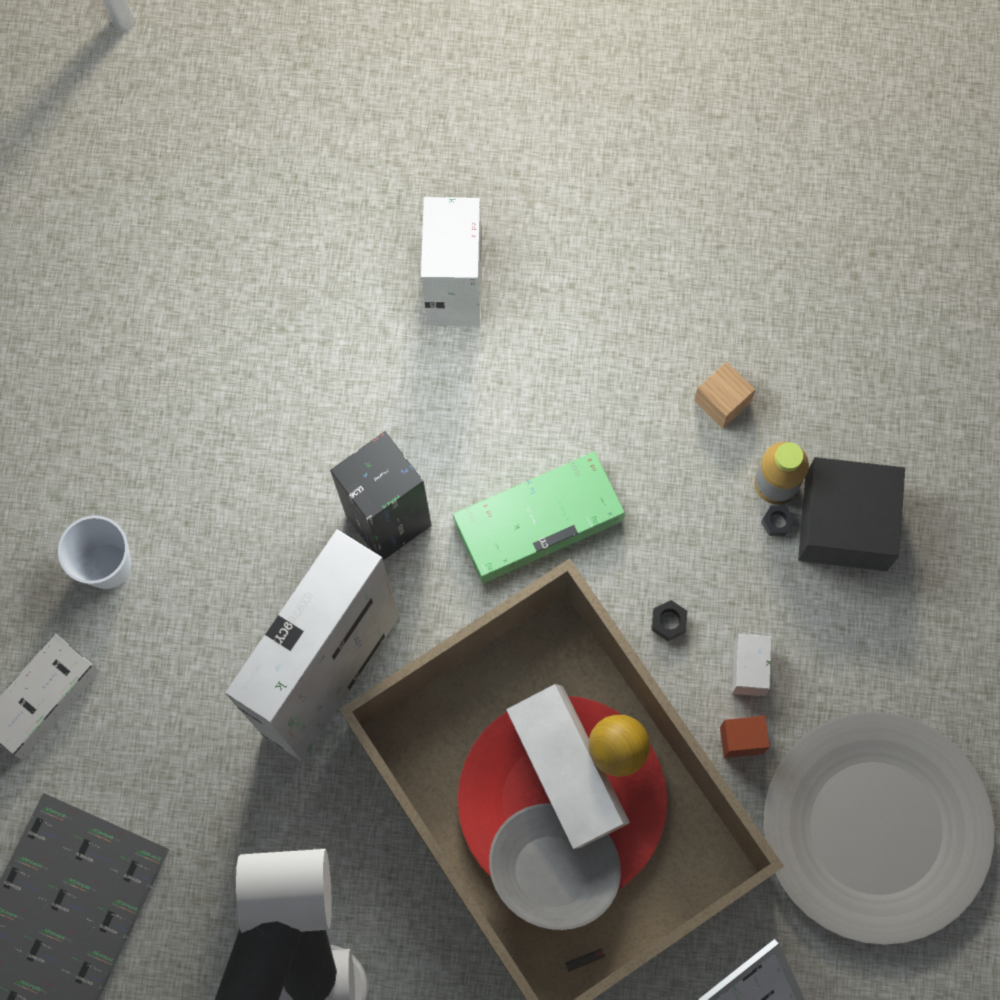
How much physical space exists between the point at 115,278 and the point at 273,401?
252 mm

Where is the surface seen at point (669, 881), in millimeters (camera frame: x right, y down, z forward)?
(188, 422, 2121)

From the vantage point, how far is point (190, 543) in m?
2.233

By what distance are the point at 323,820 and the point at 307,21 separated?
0.999 meters

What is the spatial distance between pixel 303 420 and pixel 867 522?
66.8 centimetres

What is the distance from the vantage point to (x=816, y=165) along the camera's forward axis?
2351 mm

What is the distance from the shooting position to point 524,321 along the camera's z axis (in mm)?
2301

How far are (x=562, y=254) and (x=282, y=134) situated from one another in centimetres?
38.1

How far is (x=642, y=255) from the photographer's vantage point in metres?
2.322

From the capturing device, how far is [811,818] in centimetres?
213.6

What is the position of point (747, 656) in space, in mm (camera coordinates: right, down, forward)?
(276, 175, 2139)

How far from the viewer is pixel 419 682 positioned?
7.033 feet

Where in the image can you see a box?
[852,514]

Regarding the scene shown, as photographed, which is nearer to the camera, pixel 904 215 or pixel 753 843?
pixel 753 843

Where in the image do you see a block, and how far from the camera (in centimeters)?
(724,395), 222.3 centimeters

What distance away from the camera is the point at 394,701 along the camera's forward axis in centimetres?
215.2

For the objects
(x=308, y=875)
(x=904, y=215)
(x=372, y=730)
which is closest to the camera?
(x=308, y=875)

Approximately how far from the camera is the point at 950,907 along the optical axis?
2096mm

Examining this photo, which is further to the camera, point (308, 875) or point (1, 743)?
point (1, 743)
